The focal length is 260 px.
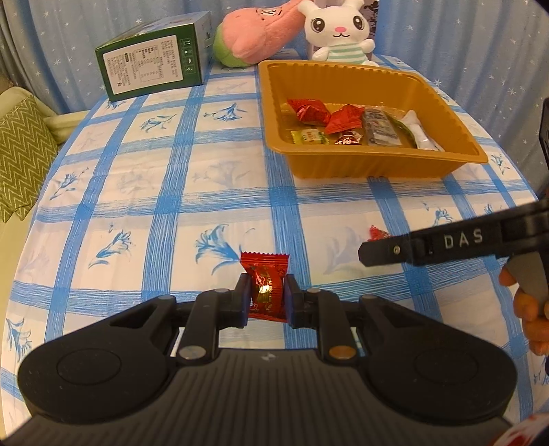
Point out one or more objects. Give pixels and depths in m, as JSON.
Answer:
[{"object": "table", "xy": [213, 192], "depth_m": 0.269}]

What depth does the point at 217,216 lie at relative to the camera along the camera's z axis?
250 mm

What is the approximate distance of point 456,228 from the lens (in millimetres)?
96

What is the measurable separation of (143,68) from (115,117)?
10.8cm

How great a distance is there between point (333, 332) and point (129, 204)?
0.264 m

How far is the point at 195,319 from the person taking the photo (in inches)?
3.03

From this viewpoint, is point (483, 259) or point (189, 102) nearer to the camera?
point (483, 259)

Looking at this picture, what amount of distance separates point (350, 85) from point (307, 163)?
0.202 m

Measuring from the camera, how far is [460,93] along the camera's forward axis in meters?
0.590

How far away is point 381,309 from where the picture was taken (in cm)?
8.2

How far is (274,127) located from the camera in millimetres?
229

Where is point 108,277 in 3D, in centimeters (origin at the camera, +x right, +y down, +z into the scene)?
(-15.4, 5.8, 20.7)

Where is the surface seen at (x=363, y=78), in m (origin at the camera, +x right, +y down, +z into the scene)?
(0.148, -0.216, 0.338)

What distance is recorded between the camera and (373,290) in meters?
0.203

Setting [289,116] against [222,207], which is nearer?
[222,207]

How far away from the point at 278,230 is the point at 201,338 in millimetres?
178

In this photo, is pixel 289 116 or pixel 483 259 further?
pixel 289 116

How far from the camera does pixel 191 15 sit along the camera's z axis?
43.8cm
